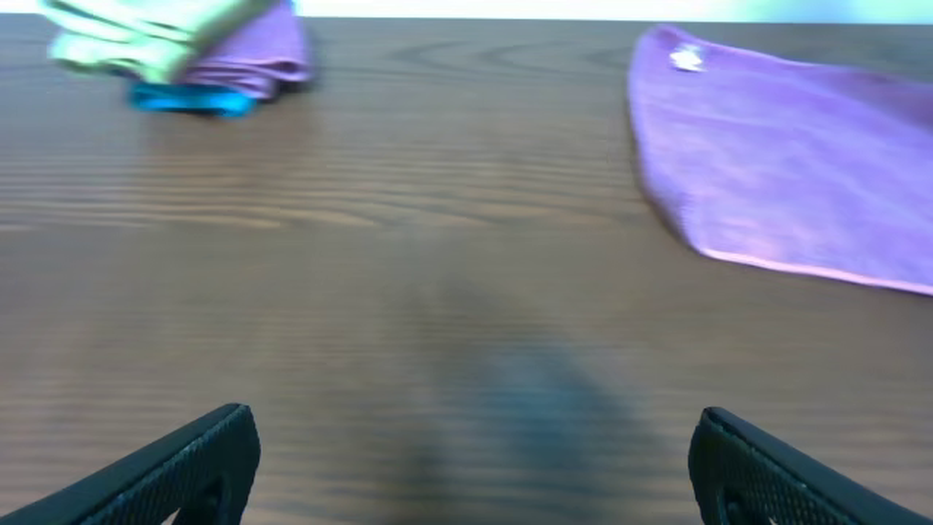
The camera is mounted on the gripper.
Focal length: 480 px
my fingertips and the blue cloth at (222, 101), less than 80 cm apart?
Yes
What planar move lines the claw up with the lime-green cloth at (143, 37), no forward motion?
22.3 cm left; 7.0 cm up
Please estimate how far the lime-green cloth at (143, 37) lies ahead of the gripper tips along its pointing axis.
28.2 cm
